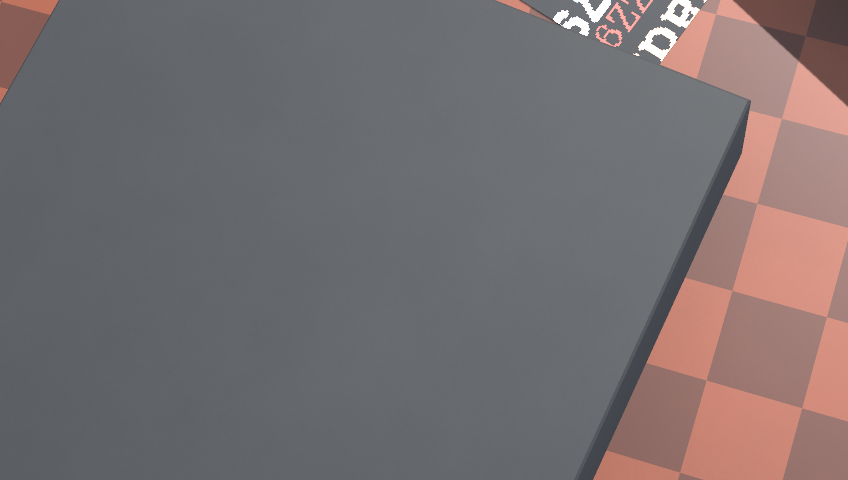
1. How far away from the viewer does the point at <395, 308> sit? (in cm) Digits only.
47.3
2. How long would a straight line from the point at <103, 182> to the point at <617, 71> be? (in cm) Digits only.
15.4
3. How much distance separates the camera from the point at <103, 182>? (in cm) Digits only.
49.5
